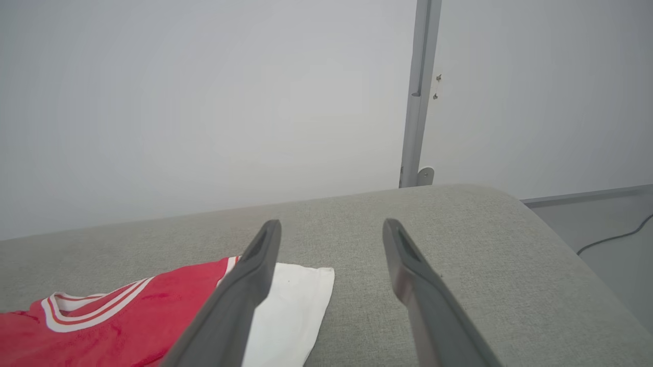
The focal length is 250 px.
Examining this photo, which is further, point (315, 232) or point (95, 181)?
point (95, 181)

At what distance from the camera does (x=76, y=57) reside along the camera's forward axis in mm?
390

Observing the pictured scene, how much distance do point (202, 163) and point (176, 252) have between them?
229 mm

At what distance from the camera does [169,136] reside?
1.573ft

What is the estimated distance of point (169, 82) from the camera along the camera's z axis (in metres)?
0.432

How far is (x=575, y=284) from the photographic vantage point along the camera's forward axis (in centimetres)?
26.3

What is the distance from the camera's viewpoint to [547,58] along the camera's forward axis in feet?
1.769

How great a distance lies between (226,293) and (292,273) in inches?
9.13

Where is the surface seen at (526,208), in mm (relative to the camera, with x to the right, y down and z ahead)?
(310, 42, 384)

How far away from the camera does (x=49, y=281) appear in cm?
31.8

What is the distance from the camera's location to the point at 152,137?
18.70 inches

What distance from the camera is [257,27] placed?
411 mm

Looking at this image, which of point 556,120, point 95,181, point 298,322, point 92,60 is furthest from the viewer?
point 556,120

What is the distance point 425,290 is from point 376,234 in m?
0.271

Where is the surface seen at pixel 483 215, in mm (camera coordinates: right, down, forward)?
(232, 50, 368)

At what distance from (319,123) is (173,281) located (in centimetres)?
36.2

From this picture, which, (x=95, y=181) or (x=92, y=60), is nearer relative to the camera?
(x=92, y=60)

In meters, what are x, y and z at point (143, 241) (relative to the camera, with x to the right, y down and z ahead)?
(-0.272, 0.089, 0.368)

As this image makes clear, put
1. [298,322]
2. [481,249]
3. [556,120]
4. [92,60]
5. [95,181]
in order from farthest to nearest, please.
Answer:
[556,120], [95,181], [92,60], [481,249], [298,322]

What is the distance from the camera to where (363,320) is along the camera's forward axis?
0.246 m

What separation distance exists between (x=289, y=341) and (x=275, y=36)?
43.9 centimetres

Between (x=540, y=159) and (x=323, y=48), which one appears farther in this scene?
(x=540, y=159)

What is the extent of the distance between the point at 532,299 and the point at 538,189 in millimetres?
671
